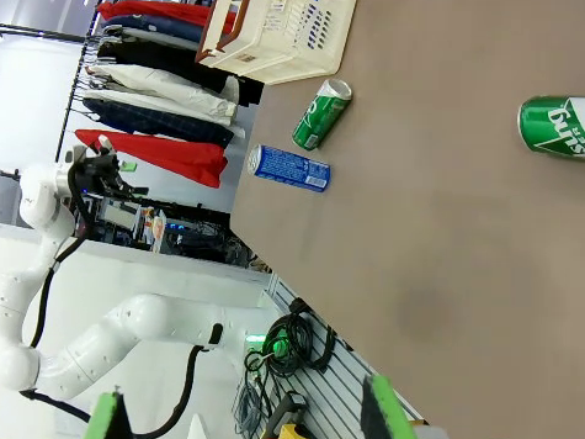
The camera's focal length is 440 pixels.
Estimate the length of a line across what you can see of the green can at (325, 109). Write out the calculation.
Actual size ≈ 13.7 cm
Endpoints: (303, 147), (343, 81)
Size in the image = √((343 - 303)² + (147 - 81)²) = 77 px
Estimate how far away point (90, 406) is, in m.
2.238
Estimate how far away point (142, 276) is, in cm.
212.0
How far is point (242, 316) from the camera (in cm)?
109.7
